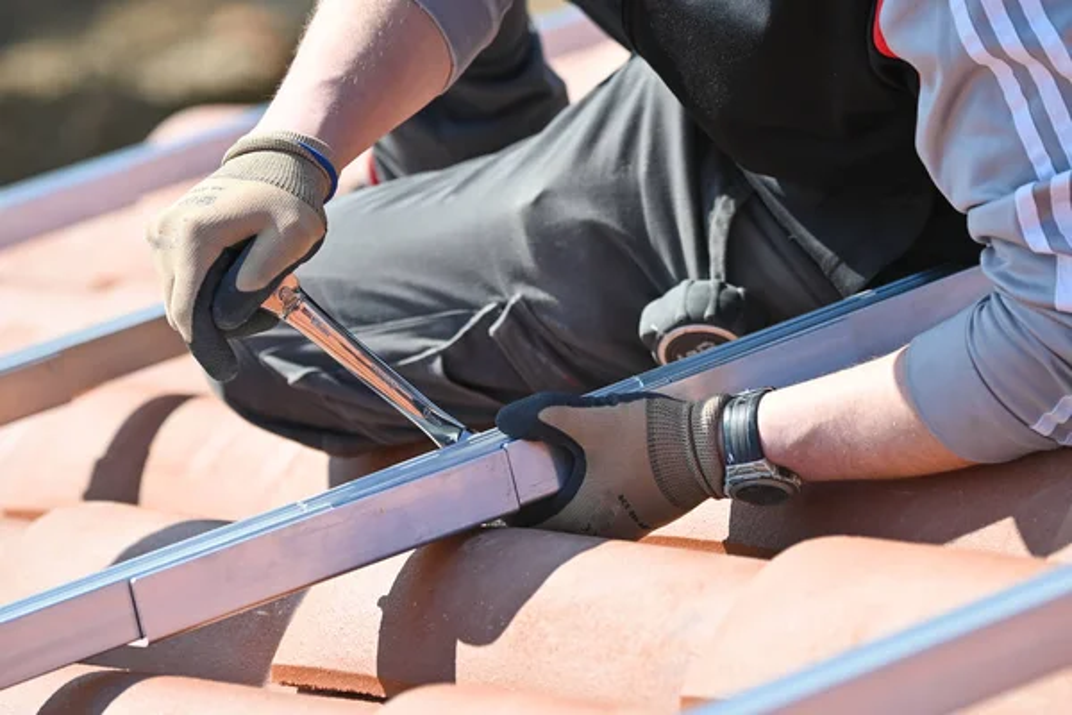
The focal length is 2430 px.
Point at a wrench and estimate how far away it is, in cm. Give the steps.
Pixel: (361, 361)
Edge pixels: (272, 292), (461, 440)
Size in the image = sqrt((461 - 272)**2 + (440 - 292)**2) = 240 px
True size ~ 15.5 cm
Depth = focal length * true size / size in the image = 2430 * 15.5 / 240 = 156.9 cm
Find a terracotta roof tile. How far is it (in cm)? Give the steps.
Pixel: (517, 619)
Edge pixels: (284, 637), (728, 605)
Size in the image = sqrt((728 - 284)**2 + (637 - 605)**2) = 445 px
True size ~ 26.5 cm
Depth = focal length * true size / size in the image = 2430 * 26.5 / 445 = 144.7 cm
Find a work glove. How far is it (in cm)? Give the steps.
Pixel: (240, 240)
Edge pixels: (184, 340), (301, 134)
Size in the image = sqrt((301 - 184)**2 + (340 - 134)**2) = 237 px
True size ~ 14.7 cm
Depth = focal length * true size / size in the image = 2430 * 14.7 / 237 = 150.7 cm
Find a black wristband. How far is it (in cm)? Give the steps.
Pixel: (751, 456)
Edge pixels: (735, 395), (765, 504)
Size in the image = sqrt((765 - 735)**2 + (504 - 395)**2) = 113 px
True size ~ 7.1 cm
Depth = focal length * true size / size in the image = 2430 * 7.1 / 113 = 152.7 cm
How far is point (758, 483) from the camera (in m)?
1.510
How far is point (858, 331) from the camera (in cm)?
159.4
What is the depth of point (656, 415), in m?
1.552
